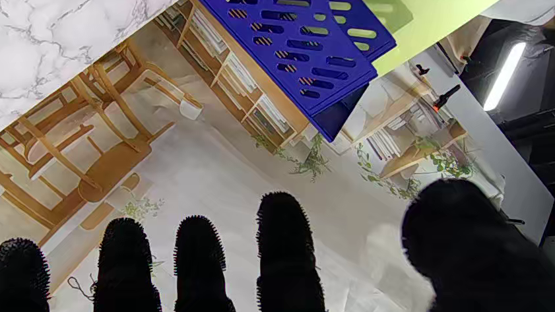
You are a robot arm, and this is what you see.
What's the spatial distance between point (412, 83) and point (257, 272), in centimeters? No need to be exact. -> 89 centimeters
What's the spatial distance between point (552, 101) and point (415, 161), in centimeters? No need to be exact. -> 325 centimeters
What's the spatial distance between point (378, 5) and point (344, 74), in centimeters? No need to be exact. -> 15 centimeters
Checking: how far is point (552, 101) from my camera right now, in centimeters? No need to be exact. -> 368 centimeters
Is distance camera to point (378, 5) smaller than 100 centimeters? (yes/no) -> Yes
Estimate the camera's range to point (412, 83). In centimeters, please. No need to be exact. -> 129 centimeters
